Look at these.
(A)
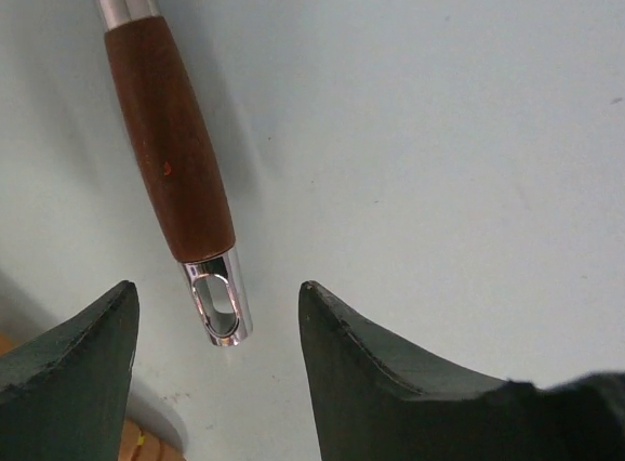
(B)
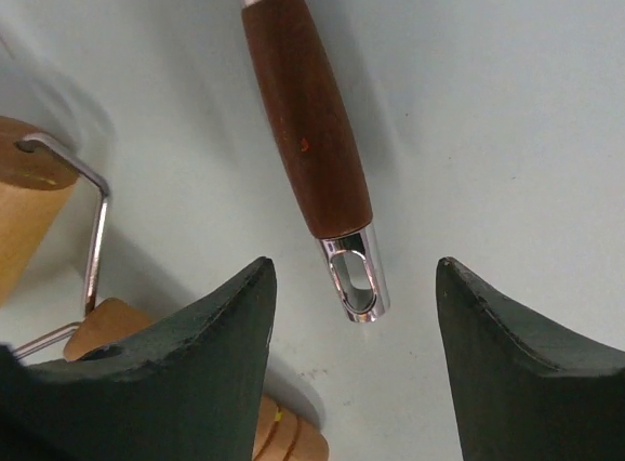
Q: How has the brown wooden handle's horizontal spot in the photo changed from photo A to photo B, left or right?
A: right
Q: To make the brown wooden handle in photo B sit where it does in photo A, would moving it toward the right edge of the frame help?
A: no
